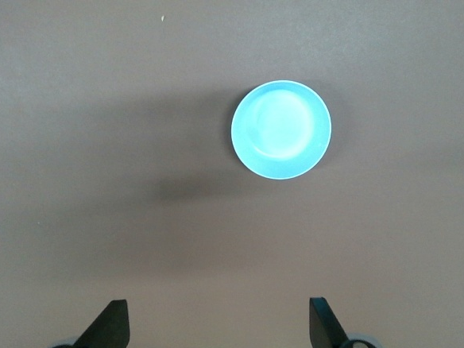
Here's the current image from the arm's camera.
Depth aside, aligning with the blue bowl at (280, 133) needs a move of seven centimetres right and eleven centimetres up.
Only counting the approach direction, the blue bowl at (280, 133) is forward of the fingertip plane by twenty-six centimetres.
